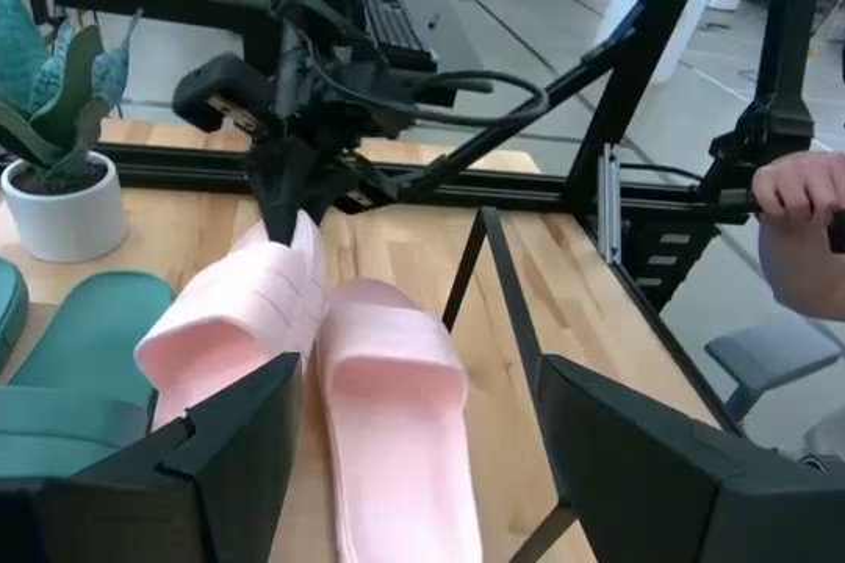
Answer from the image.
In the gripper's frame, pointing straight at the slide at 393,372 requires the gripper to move down.
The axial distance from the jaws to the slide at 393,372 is 8.4in.
